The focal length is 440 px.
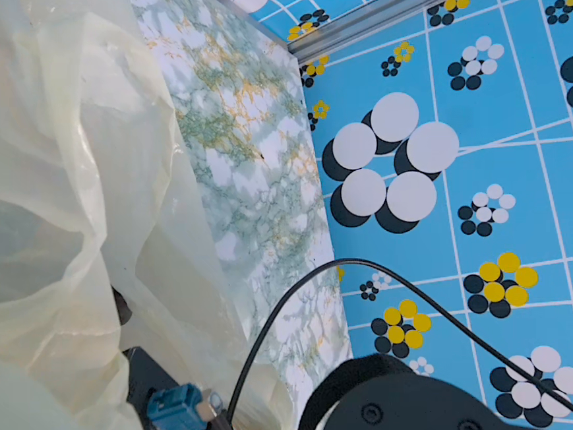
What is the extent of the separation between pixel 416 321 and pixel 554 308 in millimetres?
186

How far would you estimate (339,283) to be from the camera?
0.810 meters

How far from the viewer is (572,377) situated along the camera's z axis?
2.230 feet

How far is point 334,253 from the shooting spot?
0.817 m

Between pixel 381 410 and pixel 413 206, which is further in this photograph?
pixel 413 206

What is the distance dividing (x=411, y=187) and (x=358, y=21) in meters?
0.275

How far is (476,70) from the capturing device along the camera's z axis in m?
0.729

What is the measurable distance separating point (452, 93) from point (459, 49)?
0.063 m

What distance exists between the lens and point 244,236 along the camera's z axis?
52.1 centimetres

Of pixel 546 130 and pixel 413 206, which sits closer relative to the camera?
pixel 546 130

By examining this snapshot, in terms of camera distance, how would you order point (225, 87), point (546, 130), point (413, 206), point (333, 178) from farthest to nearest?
point (333, 178) > point (413, 206) > point (546, 130) > point (225, 87)

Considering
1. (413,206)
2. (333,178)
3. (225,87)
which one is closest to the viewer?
(225,87)

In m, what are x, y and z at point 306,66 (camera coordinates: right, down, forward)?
(0.032, -0.257, 0.838)

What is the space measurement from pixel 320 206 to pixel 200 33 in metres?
0.339

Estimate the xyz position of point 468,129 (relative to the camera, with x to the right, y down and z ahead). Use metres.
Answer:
(0.273, -0.123, 0.734)

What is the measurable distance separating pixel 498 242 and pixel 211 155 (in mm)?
466

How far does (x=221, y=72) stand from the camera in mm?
547

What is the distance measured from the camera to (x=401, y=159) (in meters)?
0.776

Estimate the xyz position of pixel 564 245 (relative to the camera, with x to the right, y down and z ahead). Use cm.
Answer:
(38.2, 4.2, 68.3)

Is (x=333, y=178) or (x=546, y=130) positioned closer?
(x=546, y=130)

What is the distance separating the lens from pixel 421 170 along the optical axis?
30.01 inches

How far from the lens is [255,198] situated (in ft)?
1.846

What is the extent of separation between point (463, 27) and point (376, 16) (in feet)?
0.440
